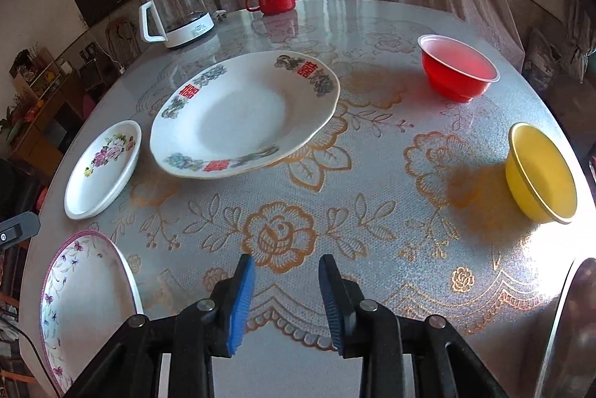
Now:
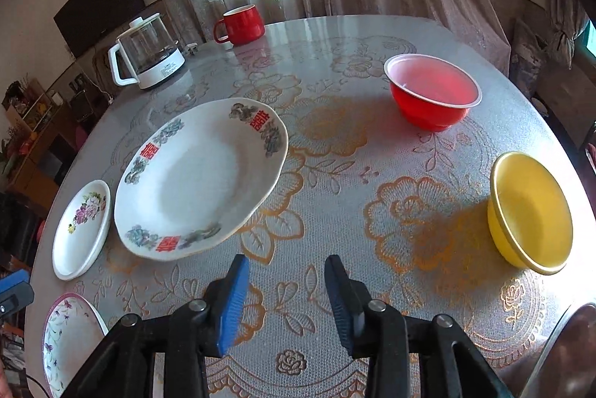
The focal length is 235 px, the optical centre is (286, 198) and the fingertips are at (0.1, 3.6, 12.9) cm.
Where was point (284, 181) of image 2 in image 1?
[329, 123]
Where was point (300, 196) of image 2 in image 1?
[346, 136]
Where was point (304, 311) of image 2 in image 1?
[355, 236]
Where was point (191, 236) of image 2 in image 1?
[243, 158]
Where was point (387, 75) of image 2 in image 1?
[419, 49]
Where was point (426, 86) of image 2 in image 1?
[453, 61]
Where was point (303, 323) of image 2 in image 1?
[355, 247]
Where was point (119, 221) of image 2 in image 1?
[156, 150]
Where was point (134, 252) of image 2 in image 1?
[176, 174]
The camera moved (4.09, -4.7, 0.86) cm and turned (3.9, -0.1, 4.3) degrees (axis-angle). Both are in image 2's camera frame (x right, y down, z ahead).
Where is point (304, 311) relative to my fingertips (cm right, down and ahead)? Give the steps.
Match in image 1: (355, 236)
Lens distortion: too large to triangulate
Depth by eye ≈ 15.6 cm
Right of the camera ≈ 1.3 cm
Down from the camera ≈ 8.2 cm
Offset = (right, down, depth) − fingertips = (1.3, 8.2, 15.6) − (0.1, 3.6, 12.9) = (1.2, 4.6, 2.7) cm
Between the fingers? no
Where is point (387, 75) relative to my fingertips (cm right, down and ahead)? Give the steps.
Match in image 1: (419, 49)
Lens distortion: too large to triangulate
Depth by eye ≈ 20.0 cm
Right of the camera ≈ 10.3 cm
Down from the camera ≈ -12.5 cm
Offset = (right, down, depth) − fingertips = (10.3, -12.5, 20.0) − (0.1, 3.6, 12.9) = (10.2, -16.1, 7.1) cm
Between the fingers? no
